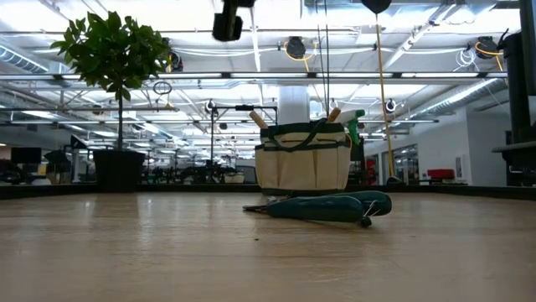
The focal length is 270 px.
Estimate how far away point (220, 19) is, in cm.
36.0
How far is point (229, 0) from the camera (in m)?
0.354
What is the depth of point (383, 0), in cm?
30.8
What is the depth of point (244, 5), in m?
0.366
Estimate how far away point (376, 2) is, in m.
0.308
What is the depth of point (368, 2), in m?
0.307
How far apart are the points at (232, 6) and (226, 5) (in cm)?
0.8
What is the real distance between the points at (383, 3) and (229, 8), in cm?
19.8
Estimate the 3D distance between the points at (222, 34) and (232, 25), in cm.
2.8
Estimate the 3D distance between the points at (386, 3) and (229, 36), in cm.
20.6
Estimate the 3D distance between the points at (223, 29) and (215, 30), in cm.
1.2
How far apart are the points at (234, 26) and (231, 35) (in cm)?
1.3
